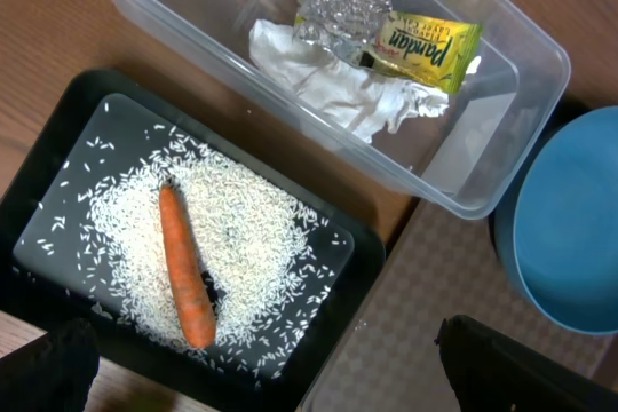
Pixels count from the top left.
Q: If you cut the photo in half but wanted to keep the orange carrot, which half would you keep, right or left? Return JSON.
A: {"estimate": "left"}
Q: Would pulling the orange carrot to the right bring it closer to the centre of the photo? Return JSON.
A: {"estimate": "yes"}
